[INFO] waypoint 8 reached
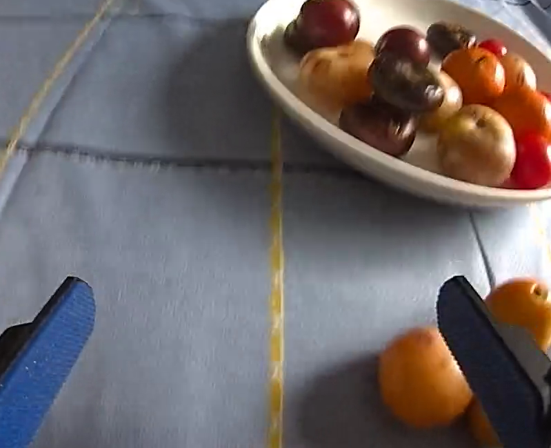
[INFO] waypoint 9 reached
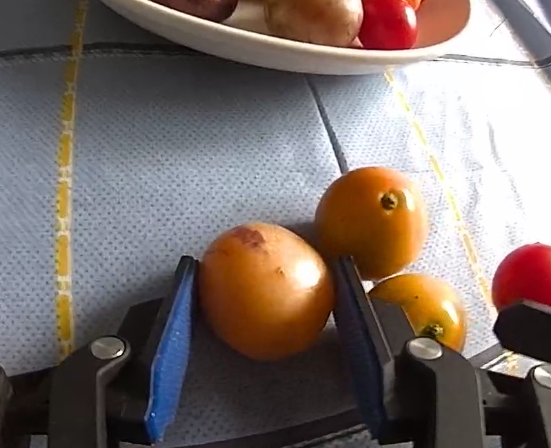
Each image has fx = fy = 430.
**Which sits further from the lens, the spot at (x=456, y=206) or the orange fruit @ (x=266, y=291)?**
spot at (x=456, y=206)

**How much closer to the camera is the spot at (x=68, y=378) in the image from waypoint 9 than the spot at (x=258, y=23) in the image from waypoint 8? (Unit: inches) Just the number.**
7.2

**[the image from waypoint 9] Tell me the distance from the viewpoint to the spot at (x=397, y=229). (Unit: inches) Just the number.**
4.9

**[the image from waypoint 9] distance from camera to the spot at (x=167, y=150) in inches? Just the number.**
6.1

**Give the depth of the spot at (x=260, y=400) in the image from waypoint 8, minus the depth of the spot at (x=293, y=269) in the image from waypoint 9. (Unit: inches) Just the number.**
1.6

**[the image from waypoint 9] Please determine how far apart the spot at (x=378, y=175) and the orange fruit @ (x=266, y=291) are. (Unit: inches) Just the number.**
2.0

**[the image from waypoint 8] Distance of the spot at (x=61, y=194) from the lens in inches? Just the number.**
7.9

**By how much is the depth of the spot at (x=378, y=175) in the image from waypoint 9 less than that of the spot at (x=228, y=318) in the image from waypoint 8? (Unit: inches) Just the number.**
1.8

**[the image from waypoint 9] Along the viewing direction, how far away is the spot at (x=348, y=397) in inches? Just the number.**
5.1

